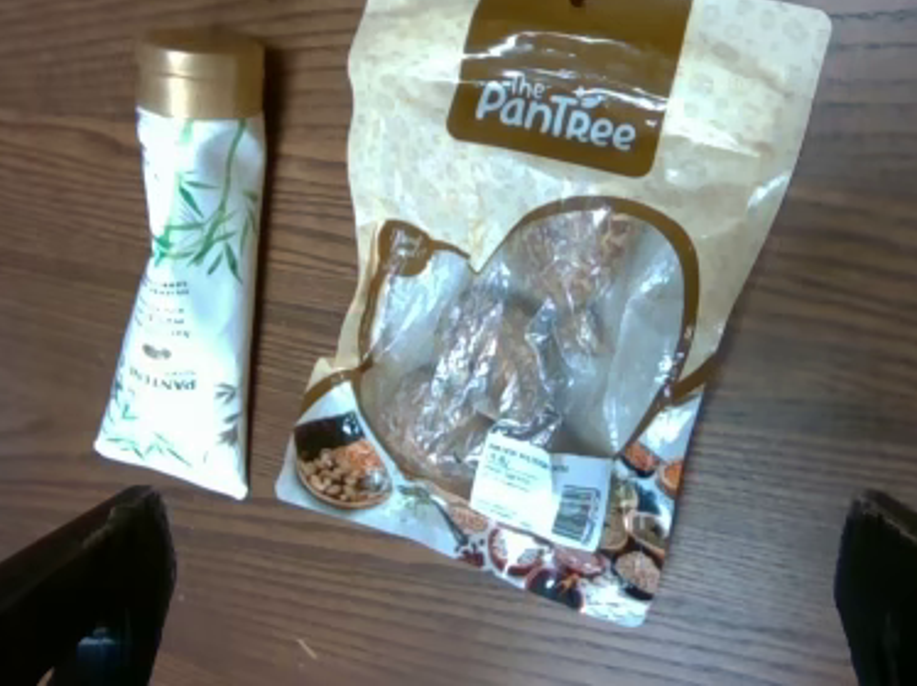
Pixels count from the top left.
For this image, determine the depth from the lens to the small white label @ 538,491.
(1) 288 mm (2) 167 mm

(1)

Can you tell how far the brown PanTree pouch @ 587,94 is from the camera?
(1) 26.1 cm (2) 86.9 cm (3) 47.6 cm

(1)

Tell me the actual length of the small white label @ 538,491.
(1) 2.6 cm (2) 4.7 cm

(2)

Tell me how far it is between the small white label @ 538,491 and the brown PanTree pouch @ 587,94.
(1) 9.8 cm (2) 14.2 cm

(2)

